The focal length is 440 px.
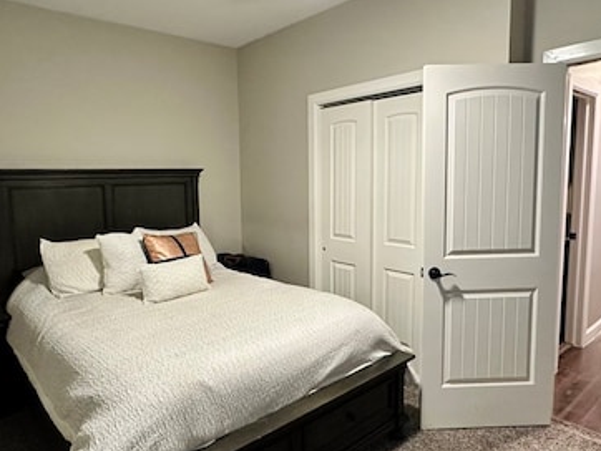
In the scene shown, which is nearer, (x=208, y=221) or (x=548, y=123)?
(x=548, y=123)

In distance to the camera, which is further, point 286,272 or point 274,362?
point 286,272

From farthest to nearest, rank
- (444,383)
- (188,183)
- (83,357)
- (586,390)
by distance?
(188,183), (586,390), (444,383), (83,357)

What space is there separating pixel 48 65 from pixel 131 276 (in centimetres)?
170

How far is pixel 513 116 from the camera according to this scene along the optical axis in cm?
242

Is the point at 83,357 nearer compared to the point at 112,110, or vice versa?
the point at 83,357

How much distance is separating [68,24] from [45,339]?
2.36 meters

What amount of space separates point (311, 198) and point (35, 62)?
89.7 inches

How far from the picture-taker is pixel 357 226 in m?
3.42

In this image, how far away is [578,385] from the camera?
3.12m

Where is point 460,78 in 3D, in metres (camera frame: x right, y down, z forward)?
(0.82, -0.77, 2.40)

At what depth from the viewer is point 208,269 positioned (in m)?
3.17

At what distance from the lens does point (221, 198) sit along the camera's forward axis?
421cm

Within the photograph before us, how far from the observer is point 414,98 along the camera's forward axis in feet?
9.68

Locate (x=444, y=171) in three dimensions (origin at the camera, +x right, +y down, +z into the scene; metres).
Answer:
(0.76, -0.29, 2.47)

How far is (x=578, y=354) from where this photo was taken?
364 cm

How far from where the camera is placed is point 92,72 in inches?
129

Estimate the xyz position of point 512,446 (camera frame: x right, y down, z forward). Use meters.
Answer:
(1.08, 1.15, 2.43)

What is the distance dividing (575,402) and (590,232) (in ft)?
4.63

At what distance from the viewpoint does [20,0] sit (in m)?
2.88

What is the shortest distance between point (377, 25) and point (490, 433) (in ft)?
8.58

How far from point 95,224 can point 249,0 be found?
1.99 m

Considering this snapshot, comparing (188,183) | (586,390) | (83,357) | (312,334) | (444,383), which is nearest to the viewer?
(83,357)
